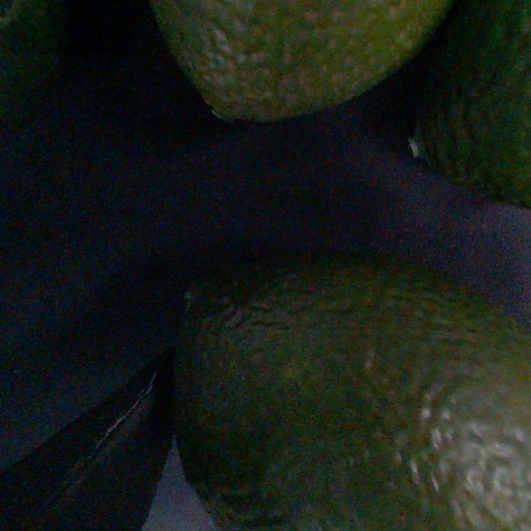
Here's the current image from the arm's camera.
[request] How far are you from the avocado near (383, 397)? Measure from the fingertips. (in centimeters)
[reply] The Euclidean distance from the gripper fingertips to the avocado near (383, 397) is 4 centimeters.
